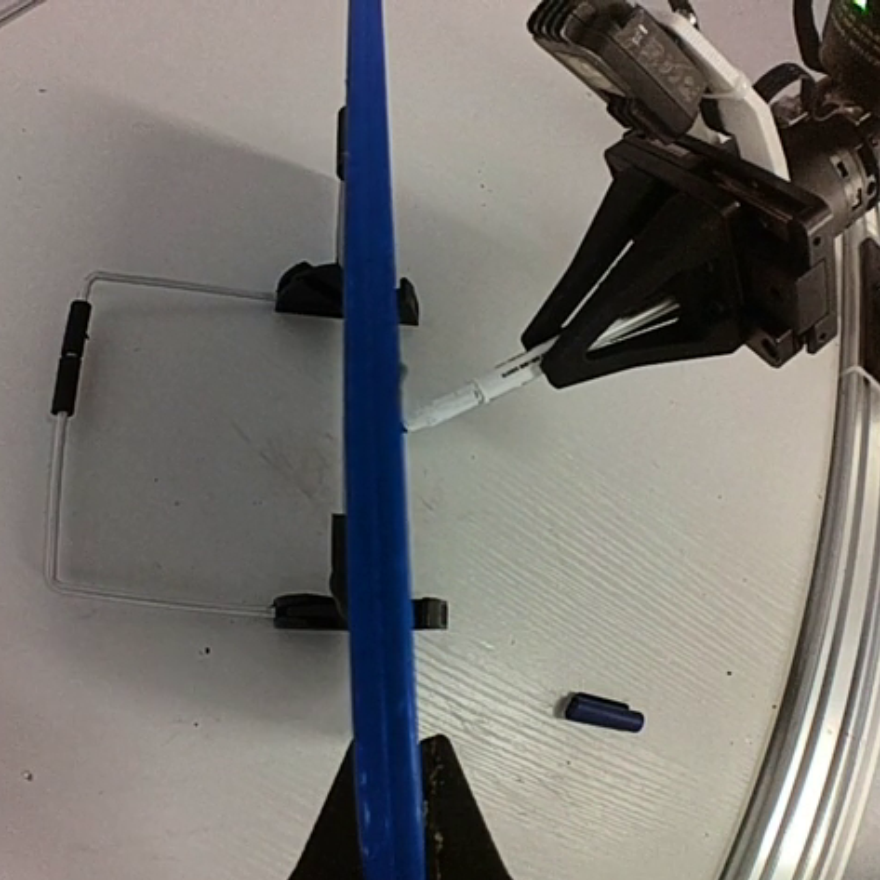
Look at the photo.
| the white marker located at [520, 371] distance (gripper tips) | 15.4 cm |
